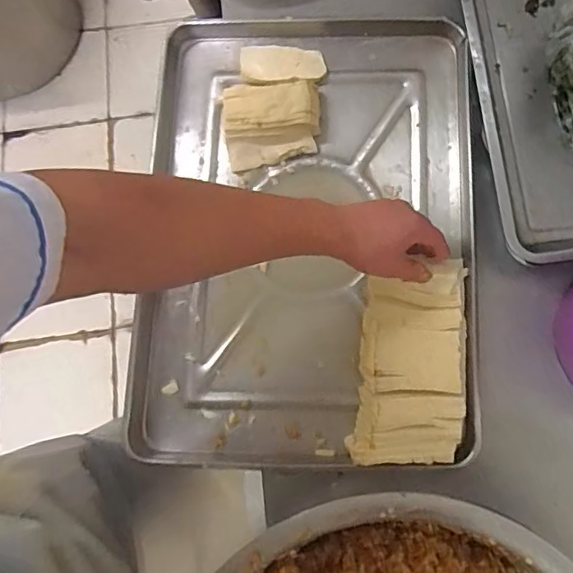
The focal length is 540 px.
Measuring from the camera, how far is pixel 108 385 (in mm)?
1463

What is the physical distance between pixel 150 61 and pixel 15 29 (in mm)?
372

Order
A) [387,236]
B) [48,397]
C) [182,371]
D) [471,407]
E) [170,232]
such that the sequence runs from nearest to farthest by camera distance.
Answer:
[170,232], [387,236], [471,407], [182,371], [48,397]

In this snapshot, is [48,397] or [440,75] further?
[48,397]

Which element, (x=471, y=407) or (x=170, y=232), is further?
(x=471, y=407)

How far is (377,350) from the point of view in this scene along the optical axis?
2.108 feet

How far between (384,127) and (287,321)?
0.939 feet

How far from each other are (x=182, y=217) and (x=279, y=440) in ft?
1.10

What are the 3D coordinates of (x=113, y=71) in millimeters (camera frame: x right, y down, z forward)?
(-479, -613, 1560)

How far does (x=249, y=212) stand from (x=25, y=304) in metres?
0.18

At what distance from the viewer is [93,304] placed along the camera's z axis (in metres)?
1.47

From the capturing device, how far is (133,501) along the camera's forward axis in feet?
2.57

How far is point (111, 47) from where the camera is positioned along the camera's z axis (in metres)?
1.56

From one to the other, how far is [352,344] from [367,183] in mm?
211

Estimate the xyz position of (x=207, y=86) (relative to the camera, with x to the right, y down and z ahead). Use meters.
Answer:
(-0.108, -0.282, 0.759)

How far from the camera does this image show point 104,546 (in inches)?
26.20

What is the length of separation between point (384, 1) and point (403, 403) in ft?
1.86

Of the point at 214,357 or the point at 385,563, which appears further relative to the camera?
the point at 214,357

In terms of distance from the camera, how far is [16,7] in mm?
1232

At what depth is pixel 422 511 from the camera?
0.52 metres

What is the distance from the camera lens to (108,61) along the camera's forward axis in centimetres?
156.3

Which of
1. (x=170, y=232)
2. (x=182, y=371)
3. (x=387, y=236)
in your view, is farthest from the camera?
(x=182, y=371)

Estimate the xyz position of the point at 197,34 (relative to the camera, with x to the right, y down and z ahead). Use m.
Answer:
(-0.121, -0.351, 0.743)
